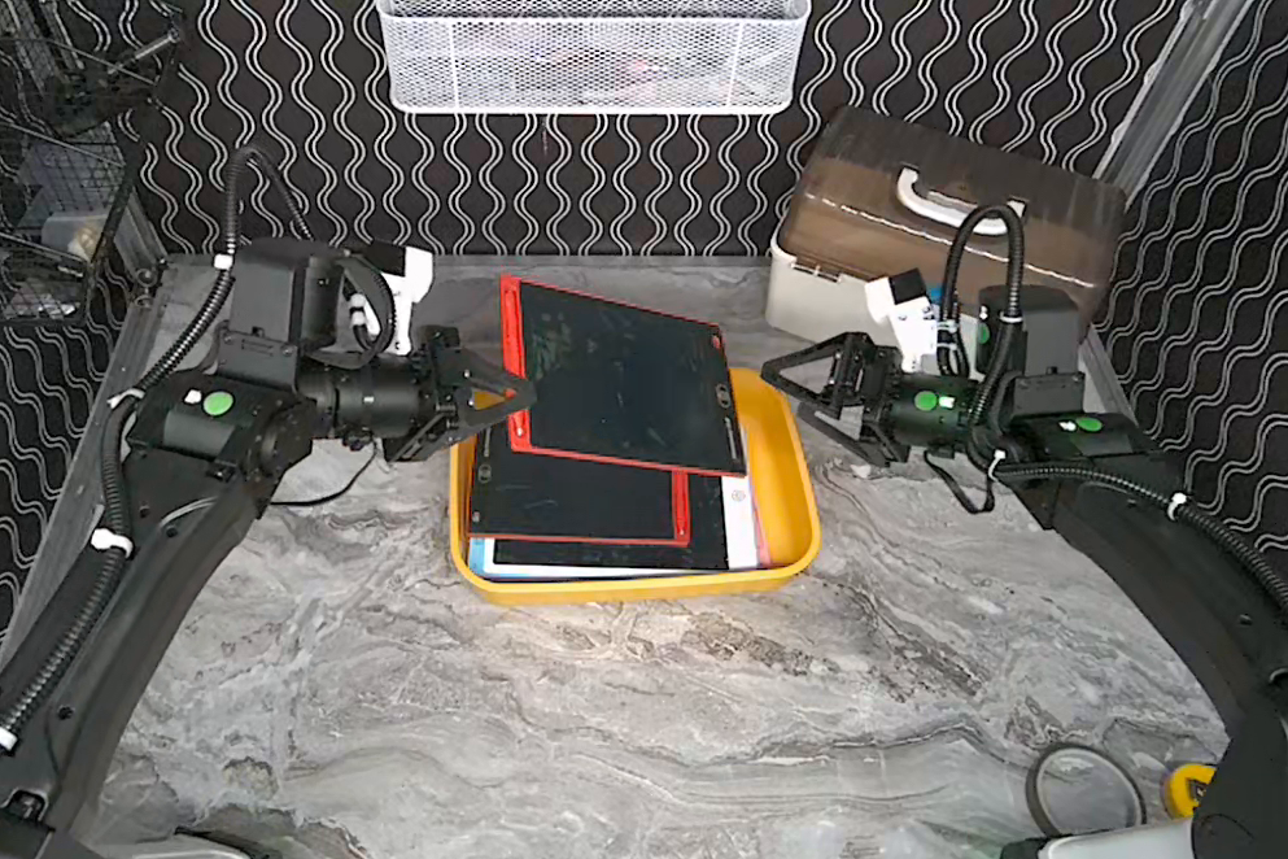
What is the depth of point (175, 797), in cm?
83.2
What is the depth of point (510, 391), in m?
0.706
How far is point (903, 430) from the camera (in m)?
0.732
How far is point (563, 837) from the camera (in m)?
0.816
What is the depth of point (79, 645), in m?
0.439
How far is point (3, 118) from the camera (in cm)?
96.1
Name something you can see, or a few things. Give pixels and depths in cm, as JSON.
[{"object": "adhesive tape roll", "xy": [1073, 786], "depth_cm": 83.4}]
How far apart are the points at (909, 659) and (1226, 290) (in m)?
0.493
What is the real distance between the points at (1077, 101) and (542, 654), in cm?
84.4
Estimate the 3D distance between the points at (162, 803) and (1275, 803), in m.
0.793
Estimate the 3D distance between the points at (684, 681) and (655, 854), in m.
0.149
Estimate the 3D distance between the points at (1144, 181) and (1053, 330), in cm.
61.5
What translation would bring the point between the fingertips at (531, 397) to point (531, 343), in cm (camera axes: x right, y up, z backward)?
-0.1, 4.0, -2.7
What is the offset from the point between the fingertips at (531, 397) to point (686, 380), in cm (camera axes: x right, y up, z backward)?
12.7, 1.1, -10.1
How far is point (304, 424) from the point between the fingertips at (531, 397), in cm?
19.2
